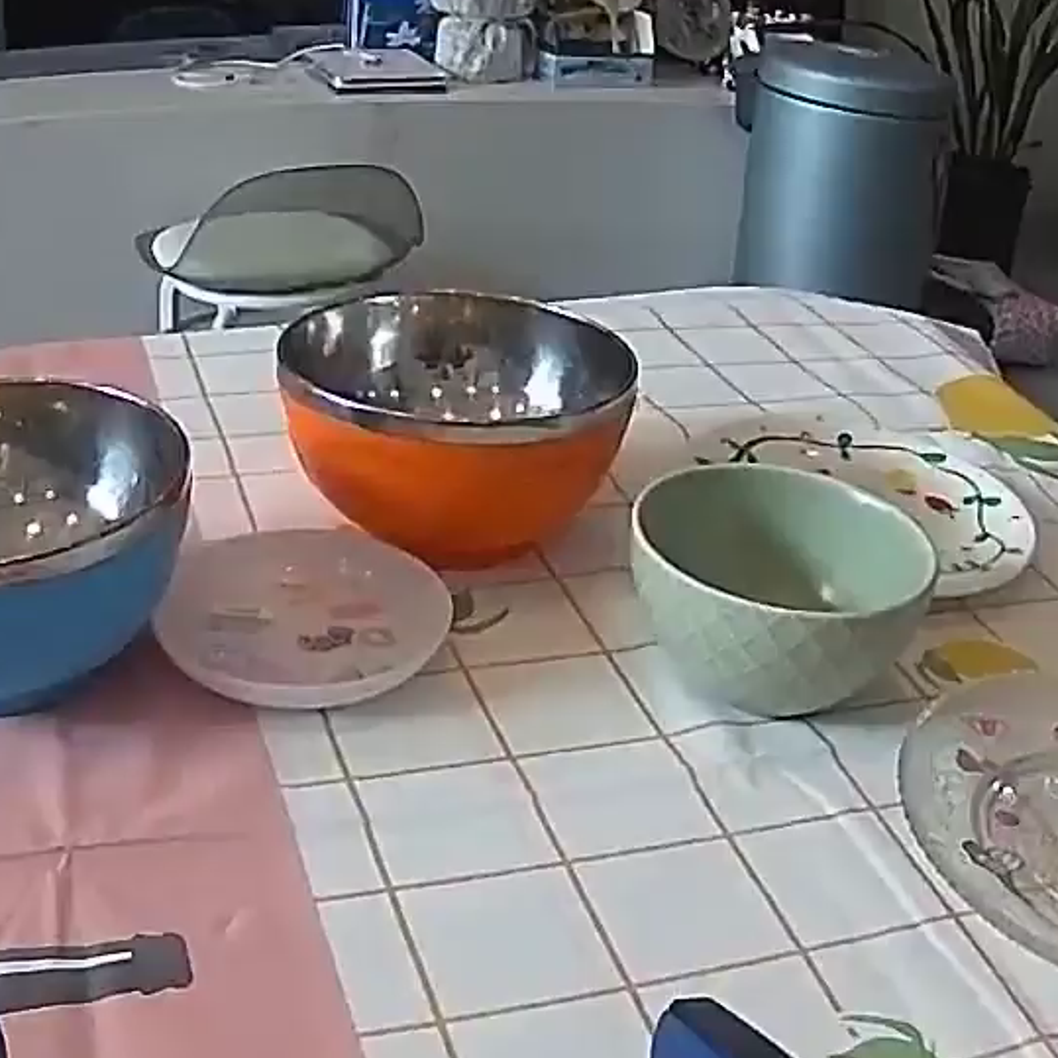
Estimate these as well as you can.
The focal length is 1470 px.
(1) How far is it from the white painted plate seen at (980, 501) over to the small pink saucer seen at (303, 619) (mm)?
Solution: 280 mm
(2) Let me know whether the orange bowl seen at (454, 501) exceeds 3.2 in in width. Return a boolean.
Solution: true
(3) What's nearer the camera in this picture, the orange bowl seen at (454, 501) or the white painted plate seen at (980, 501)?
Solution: the orange bowl
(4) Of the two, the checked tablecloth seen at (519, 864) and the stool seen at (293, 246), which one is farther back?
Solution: the stool
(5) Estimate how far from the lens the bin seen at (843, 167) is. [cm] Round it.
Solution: 150 cm
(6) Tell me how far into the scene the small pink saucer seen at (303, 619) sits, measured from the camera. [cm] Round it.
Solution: 47 cm
